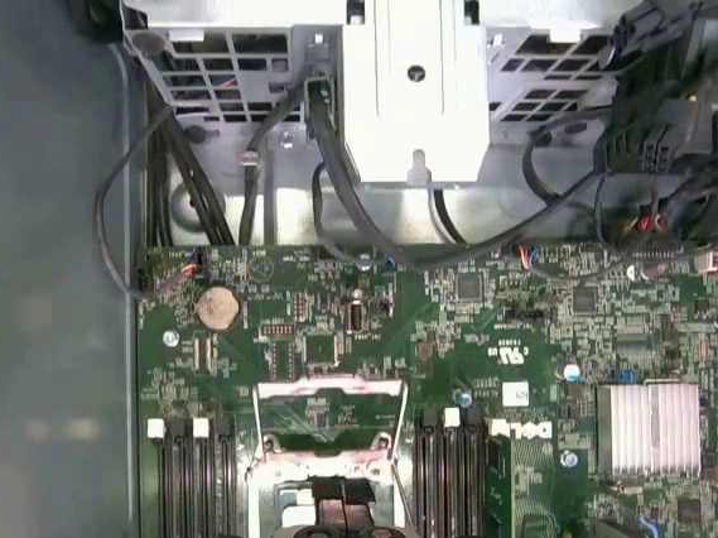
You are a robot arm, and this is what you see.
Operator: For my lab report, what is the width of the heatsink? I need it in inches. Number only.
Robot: 1.9
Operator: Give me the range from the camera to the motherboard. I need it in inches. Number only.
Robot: 9.8
